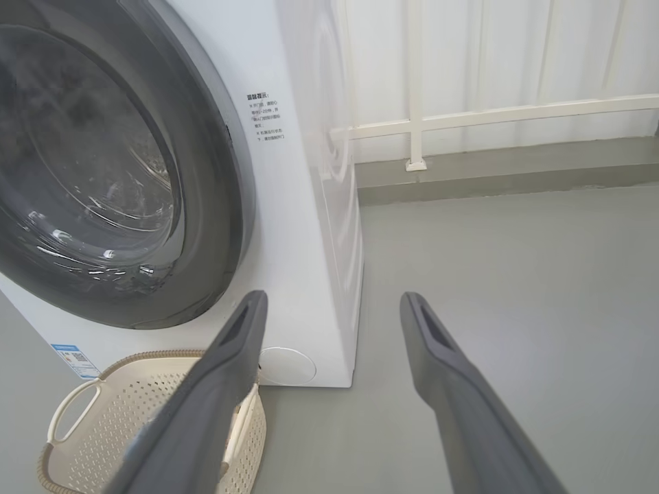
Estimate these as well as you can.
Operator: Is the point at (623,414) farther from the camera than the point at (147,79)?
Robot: yes
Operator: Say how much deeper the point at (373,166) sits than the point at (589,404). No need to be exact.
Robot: The point at (373,166) sits deeper in the scene than the point at (589,404), by 88 cm.
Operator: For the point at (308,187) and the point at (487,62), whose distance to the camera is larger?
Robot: Of the point at (308,187) and the point at (487,62), the camera is farther from the point at (487,62).
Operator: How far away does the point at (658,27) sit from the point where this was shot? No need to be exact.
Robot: Along the camera's viewing axis, the point at (658,27) is 99 cm out.
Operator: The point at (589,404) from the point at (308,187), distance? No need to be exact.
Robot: Measured in 3D, the distance from the point at (589,404) to the point at (308,187) is 56 cm.
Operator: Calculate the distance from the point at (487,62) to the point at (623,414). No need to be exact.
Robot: A string stretched from the point at (487,62) to the point at (623,414) would measure 106 cm.
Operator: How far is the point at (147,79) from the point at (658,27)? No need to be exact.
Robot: The segment joining the point at (147,79) and the point at (658,27) has a length of 141 cm.
